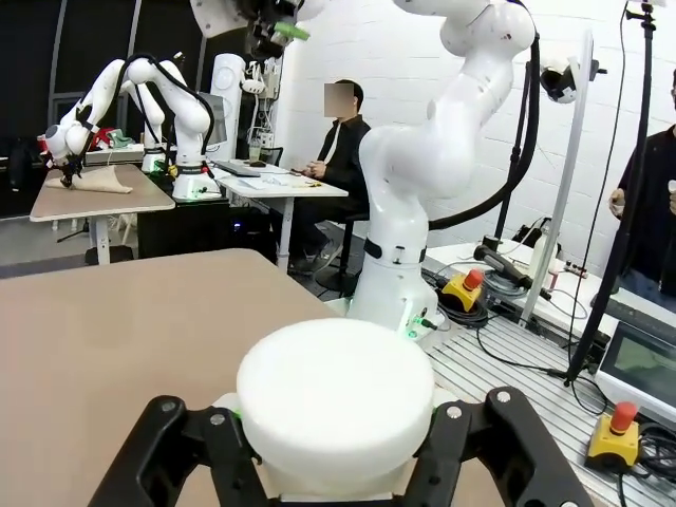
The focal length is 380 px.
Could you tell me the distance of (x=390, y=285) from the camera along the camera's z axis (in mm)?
680

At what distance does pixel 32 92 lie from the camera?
9.176ft

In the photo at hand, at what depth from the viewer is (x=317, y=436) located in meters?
0.087

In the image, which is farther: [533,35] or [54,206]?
[54,206]

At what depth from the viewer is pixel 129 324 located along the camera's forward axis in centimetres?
42.9

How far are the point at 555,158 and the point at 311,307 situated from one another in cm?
225.6

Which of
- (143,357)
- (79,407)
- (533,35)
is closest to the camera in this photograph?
(79,407)

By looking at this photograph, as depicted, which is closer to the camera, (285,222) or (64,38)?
(285,222)

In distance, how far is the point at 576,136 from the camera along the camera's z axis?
68.4cm

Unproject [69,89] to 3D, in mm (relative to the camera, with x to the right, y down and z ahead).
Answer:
(-2847, -1817, 3064)

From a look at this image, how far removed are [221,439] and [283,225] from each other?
1835mm

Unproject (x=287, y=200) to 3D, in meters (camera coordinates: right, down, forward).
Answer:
(-0.240, -0.294, 1.851)

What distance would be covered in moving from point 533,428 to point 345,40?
3.924 m

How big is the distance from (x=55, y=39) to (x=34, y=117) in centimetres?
86.8

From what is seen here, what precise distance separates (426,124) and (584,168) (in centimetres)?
202.5

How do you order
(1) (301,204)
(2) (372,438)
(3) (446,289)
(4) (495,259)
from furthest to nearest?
(1) (301,204) → (4) (495,259) → (3) (446,289) → (2) (372,438)

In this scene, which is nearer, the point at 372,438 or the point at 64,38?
the point at 372,438

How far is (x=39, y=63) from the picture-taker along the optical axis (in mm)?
2715

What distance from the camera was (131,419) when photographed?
291 millimetres

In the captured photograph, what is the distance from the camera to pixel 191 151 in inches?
59.19

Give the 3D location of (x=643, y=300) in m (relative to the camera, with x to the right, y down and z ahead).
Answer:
(1.072, 0.141, 1.023)

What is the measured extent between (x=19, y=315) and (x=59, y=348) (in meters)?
0.115

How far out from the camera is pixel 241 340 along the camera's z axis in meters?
0.441
